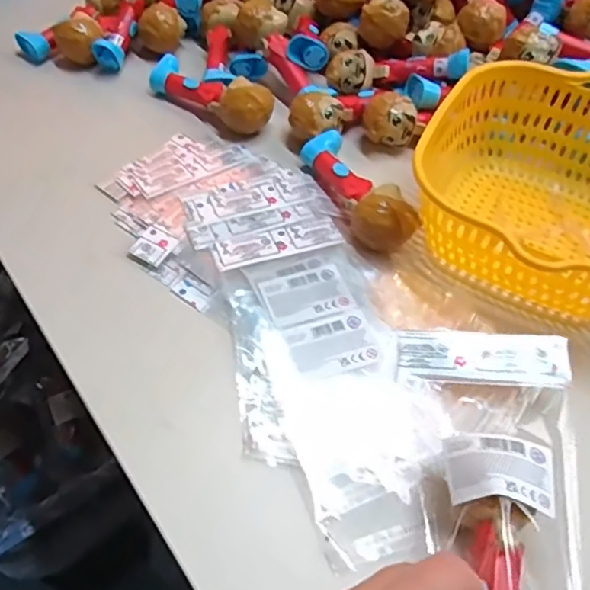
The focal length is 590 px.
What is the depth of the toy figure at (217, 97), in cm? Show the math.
Edges: (154, 65), (268, 121)
Real span ≈ 11.5 cm
Span in pixels = √((268 − 154)² + (121 − 65)²) = 127 px
Depth = focal length × real span / span in pixels = 590 × 11.5 / 127 = 53.4 cm
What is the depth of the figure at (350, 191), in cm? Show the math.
Edges: (314, 136), (400, 246)
Real span ≈ 10.9 cm
Span in pixels = √((400 − 314)² + (246 − 136)²) = 140 px
Depth = focal length × real span / span in pixels = 590 × 10.9 / 140 = 45.9 cm
